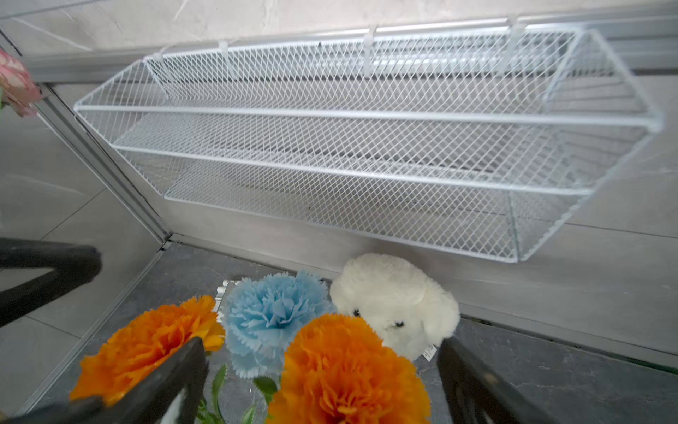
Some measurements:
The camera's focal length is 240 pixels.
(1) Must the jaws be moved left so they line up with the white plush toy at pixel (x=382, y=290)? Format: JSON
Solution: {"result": false}
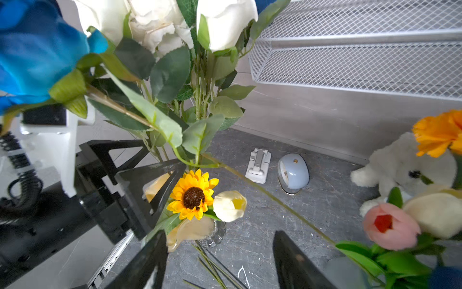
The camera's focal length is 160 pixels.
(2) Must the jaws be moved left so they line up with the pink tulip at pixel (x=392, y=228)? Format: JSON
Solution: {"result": false}
